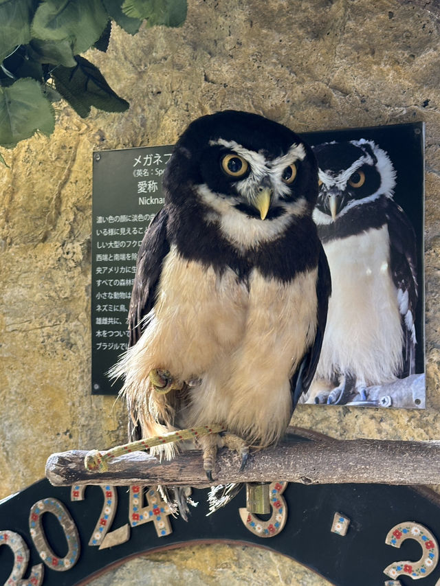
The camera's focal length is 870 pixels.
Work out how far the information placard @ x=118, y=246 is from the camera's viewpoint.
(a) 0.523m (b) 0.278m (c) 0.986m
c
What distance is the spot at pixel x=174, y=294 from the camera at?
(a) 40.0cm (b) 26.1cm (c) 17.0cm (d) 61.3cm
d
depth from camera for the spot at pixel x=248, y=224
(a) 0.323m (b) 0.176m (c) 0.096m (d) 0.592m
d
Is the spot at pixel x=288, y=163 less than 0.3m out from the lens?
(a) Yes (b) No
b
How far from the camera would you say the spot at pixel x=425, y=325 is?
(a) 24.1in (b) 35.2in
b
